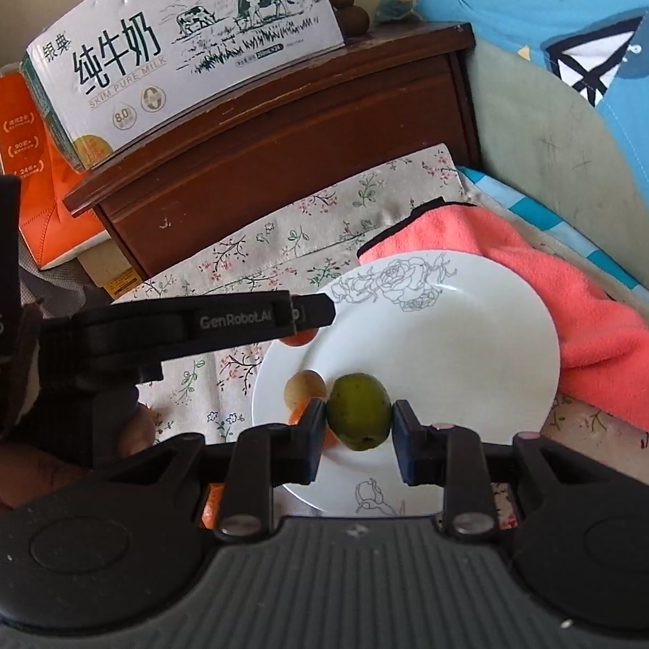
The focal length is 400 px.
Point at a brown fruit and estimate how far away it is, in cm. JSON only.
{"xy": [304, 387], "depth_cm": 24.0}
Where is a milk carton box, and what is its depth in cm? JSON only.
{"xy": [176, 48], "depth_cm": 32.9}
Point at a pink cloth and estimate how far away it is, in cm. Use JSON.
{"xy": [600, 330], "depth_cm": 20.3}
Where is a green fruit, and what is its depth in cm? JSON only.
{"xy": [358, 402], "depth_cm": 13.3}
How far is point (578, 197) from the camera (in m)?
0.304
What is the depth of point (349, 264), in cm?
37.6
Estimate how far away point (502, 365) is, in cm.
22.3
